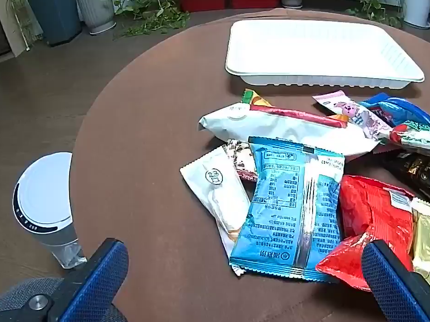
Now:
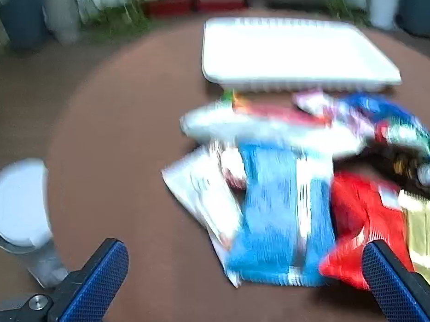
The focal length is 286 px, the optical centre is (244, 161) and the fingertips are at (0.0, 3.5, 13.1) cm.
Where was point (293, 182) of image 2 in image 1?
[301, 180]
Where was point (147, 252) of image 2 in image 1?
[156, 244]
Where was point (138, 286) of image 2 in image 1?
[146, 276]
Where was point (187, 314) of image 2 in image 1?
[189, 302]
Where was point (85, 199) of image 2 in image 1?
[105, 190]
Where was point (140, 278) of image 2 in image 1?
[148, 268]
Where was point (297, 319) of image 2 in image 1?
[295, 314]
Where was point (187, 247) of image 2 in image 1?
[196, 239]
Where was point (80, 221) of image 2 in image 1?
[98, 211]
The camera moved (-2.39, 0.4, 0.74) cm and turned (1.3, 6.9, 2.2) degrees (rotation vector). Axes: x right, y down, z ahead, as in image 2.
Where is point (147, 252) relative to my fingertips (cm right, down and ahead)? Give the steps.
Match in image 1: (156, 244)
Lens distortion: too large to triangulate
Depth ~ 27.2 cm
Right of the camera ~ -10.1 cm
Down from the camera ~ 9.4 cm
From the fingertips = (right, down, depth) - fingertips = (-10.1, 9.4, 27.2) - (0.0, 3.5, 13.1) = (-10.1, 5.9, 14.1) cm
If I closed now, would that point be between the fingertips? no
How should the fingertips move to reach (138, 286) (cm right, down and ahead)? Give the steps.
Match in image 1: (146, 276)
Lens distortion: too large to triangulate
Depth ~ 24.5 cm
Right of the camera ~ -10.4 cm
Down from the camera ~ 12.2 cm
From the fingertips = (right, down, depth) - fingertips = (-10.4, 12.2, 24.5) - (0.0, 3.5, 13.1) = (-10.4, 8.7, 11.4) cm
If I closed now, would that point be between the fingertips? no
